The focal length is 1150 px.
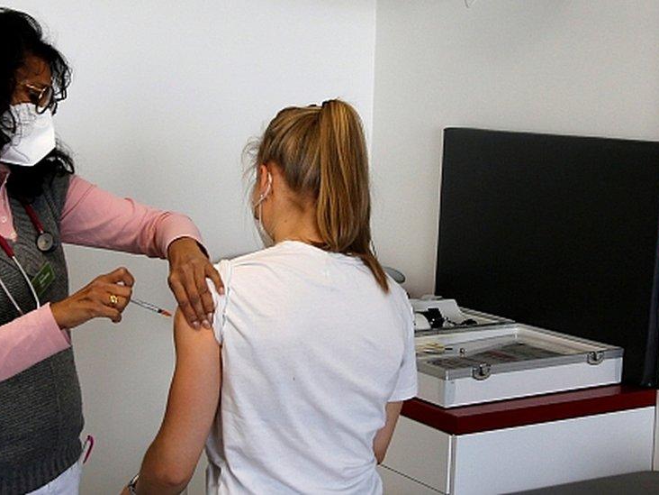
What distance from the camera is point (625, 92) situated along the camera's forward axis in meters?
2.54

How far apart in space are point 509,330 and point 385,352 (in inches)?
46.6

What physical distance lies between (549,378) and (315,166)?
1.07 metres

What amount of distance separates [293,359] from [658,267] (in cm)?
120

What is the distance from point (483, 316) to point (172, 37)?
3.62ft

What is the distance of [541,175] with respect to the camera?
2685mm

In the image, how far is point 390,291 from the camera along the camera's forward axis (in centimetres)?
161

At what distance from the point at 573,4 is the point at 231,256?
3.90ft

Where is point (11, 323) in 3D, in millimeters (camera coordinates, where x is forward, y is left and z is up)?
(1572, 437, -104)

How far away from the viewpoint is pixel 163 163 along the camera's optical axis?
3077 mm

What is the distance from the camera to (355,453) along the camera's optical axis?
1580 mm

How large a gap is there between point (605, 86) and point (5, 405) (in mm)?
1530

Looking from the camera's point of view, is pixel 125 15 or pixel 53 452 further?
pixel 125 15

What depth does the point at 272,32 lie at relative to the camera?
3.23 metres

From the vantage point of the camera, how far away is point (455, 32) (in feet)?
10.0

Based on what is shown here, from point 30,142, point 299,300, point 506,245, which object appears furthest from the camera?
point 506,245

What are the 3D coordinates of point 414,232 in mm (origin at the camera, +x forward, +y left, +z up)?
(3229, -239, 43)

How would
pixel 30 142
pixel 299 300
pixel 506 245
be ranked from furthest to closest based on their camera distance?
pixel 506 245 > pixel 30 142 > pixel 299 300

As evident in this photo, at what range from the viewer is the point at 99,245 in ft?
6.73

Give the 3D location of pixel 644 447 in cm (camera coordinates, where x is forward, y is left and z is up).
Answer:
(249, -68, -43)

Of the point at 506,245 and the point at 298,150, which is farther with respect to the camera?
the point at 506,245

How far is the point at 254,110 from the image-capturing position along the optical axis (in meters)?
3.22

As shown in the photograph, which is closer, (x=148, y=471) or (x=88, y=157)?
(x=148, y=471)
